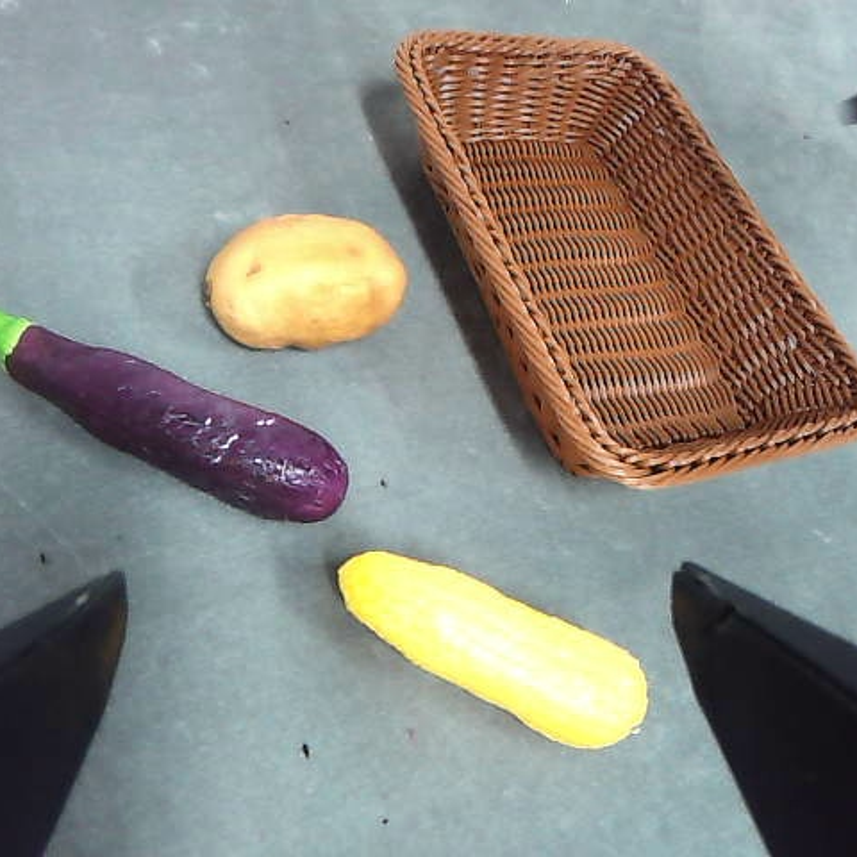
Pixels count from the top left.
**How far do the fingertips need to slide left or right to match up with the eggplant near (166, 418) in mm? Roughly is fine.**
94 to the left

**How far forward of the tool tip is the eggplant near (166, 418), along the tool axis in mm? Roughly is fine.**
190

